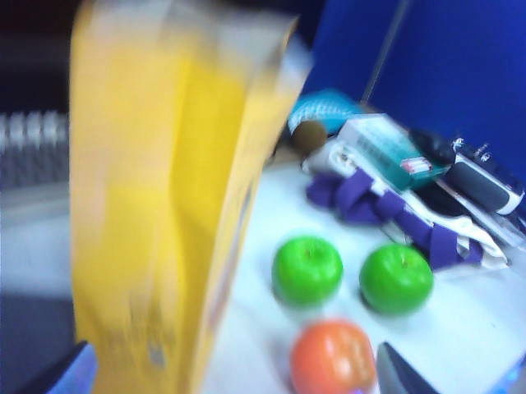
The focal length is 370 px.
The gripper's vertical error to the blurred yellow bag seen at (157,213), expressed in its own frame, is 2.5cm down.
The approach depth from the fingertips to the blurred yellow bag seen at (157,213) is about 10.6cm.
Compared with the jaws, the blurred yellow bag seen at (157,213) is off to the left.
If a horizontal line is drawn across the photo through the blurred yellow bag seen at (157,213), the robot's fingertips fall below it.
